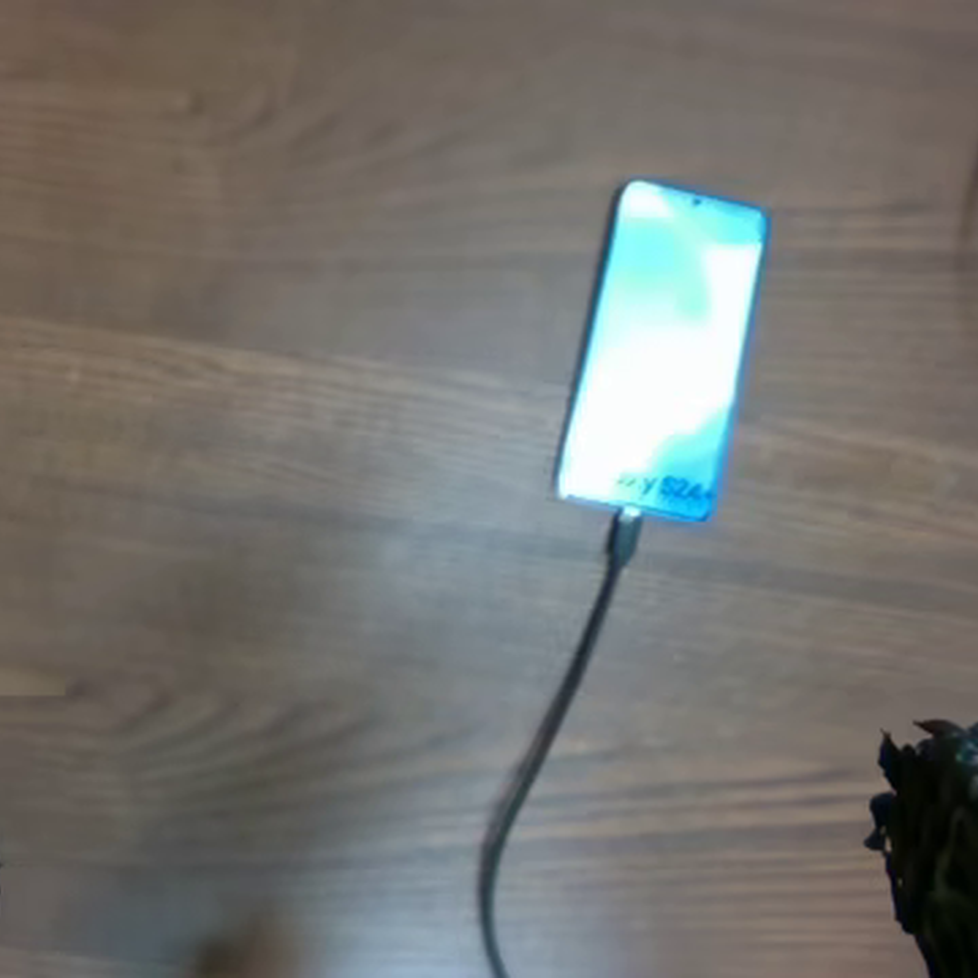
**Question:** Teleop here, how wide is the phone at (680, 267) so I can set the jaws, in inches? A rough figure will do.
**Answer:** 3 inches.

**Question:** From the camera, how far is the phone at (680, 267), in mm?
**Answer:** 424 millimetres.

